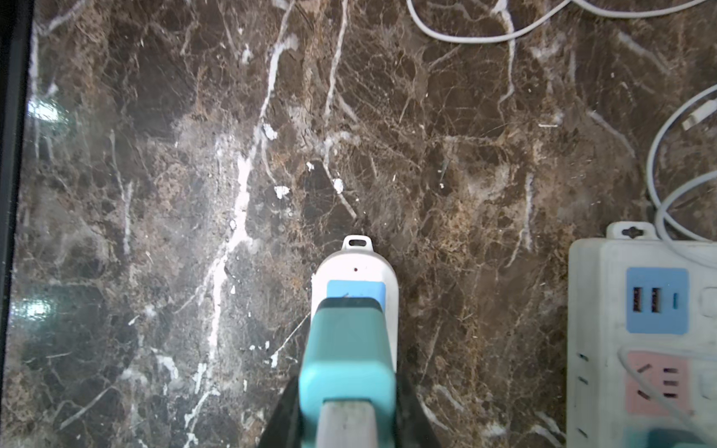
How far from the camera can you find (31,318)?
19.0cm

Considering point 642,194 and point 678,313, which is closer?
point 678,313

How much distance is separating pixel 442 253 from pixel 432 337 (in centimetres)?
5.3

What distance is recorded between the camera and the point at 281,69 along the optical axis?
19.7 centimetres

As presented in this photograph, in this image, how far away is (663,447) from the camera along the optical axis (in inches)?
5.93

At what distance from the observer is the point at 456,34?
7.77 inches

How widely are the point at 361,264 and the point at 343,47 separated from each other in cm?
14.1

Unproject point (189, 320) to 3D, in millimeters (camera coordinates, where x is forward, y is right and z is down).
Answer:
(190, -117, 63)

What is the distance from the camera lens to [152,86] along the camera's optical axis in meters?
0.196

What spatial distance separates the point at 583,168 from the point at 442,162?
93 millimetres

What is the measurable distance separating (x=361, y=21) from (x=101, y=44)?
0.612 feet

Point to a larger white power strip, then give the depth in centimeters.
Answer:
(592, 306), 16.9 centimeters

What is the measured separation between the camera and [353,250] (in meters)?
0.177

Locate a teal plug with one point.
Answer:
[346,363]

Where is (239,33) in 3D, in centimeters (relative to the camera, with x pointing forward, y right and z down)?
(19.8, -8.4, -12.5)

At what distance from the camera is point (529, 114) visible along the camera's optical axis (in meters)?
0.195

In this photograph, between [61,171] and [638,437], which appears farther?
[61,171]

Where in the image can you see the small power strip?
(355,265)

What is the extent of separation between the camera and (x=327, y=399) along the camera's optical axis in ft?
0.236
